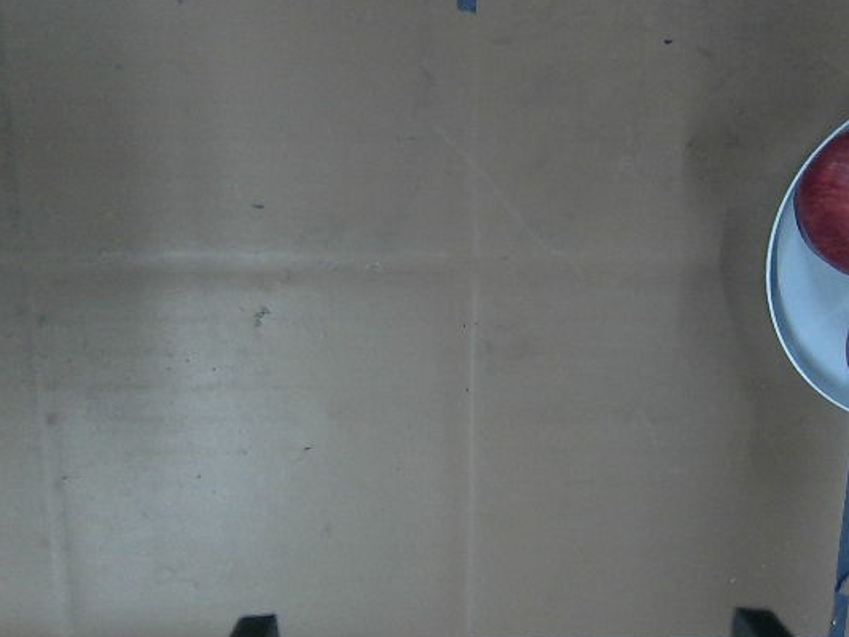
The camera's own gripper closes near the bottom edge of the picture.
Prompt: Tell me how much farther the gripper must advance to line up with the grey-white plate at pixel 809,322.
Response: 26.1cm forward.

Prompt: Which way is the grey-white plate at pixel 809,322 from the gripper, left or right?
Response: Right.

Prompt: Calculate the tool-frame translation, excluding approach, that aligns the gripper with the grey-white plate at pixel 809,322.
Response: 18.9cm right; 5.5cm up.

